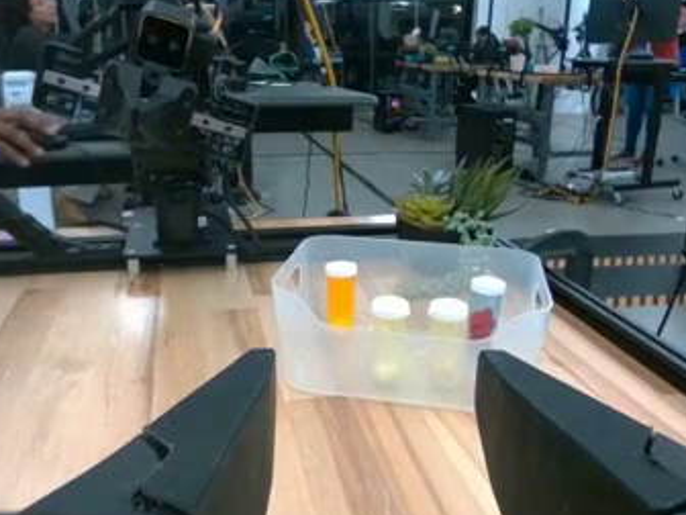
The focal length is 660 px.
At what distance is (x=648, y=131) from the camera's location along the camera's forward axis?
179.74 inches

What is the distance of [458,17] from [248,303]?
520.2cm

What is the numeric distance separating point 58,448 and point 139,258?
320mm

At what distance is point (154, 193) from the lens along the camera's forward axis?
718mm

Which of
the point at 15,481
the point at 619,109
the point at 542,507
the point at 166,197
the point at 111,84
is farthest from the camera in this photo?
the point at 619,109

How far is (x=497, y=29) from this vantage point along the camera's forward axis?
534.0cm

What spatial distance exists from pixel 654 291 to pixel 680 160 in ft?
8.46

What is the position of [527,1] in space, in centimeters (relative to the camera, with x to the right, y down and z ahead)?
(145.3, -202.2, 530.3)

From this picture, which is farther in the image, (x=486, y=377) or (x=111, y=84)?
(x=111, y=84)

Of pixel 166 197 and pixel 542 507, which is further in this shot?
pixel 166 197

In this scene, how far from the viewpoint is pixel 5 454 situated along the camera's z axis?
40.6 centimetres

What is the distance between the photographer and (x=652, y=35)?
428.9 centimetres

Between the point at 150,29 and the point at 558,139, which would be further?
the point at 558,139

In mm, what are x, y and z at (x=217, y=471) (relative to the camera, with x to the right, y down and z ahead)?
(-13, 21, 66)

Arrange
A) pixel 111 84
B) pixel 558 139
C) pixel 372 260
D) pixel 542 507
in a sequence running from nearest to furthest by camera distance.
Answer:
pixel 542 507 < pixel 111 84 < pixel 372 260 < pixel 558 139

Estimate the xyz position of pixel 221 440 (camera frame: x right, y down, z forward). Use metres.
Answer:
(-0.013, 0.020, 0.072)

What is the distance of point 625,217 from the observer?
166.29 inches

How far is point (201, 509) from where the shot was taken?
0.06 m

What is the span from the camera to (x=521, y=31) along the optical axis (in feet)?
16.68

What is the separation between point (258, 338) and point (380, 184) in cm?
421.6

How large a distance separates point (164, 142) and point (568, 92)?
16.644 ft

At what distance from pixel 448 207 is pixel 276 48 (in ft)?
3.22

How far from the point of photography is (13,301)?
637 mm
